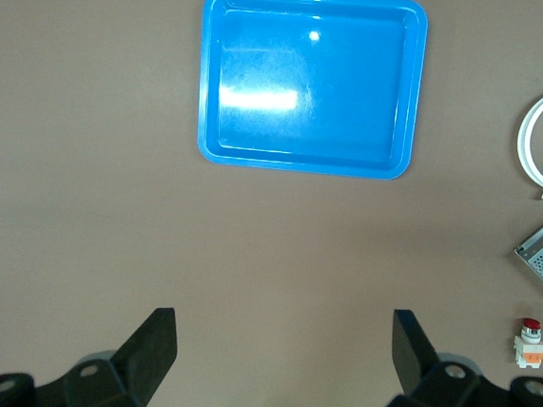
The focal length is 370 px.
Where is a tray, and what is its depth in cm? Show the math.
Pixel: (311, 74)
Endpoints: (201, 71), (418, 91)
Span in pixels = sqrt((418 - 201)**2 + (91 - 71)**2) = 218 px
Real span ~ 33.2 cm
Distance from the camera = focal length * real span / span in pixels = 370 * 33.2 / 218 = 56.3 cm
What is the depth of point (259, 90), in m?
0.59
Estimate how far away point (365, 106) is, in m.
0.58
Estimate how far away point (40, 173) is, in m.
0.63
